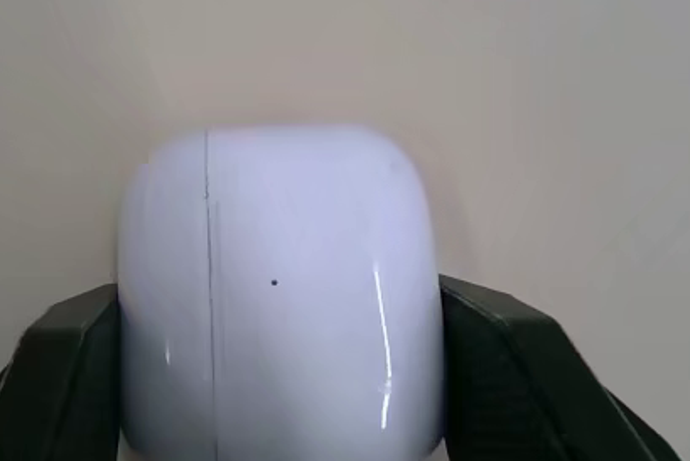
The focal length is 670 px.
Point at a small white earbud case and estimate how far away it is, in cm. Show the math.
Pixel: (280, 308)
Edge pixels: (122, 320), (440, 306)
Span in pixels = sqrt((440 - 122)**2 + (320 - 306)**2) = 318 px
Real span ~ 4.1 cm
Distance from the camera = focal length * real span / span in pixels = 670 * 4.1 / 318 = 8.6 cm
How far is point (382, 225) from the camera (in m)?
0.087
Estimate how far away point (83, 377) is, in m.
0.069
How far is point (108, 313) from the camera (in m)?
0.082
